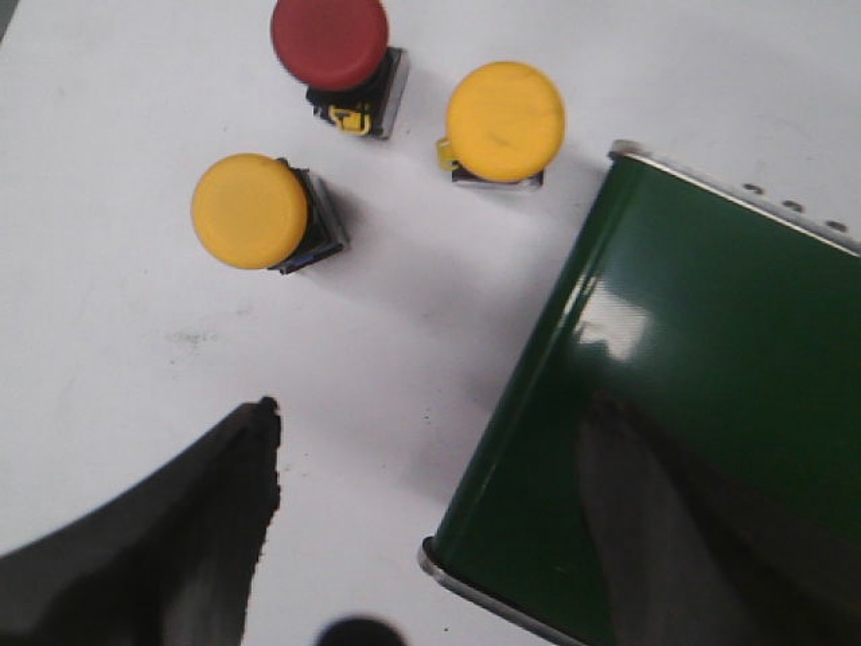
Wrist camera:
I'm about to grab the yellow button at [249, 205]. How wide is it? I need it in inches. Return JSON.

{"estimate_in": 1.5}

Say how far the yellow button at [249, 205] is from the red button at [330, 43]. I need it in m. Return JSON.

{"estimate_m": 0.058}

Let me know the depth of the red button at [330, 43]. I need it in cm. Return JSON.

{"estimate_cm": 21.1}

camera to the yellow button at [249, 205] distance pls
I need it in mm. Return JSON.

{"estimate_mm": 216}

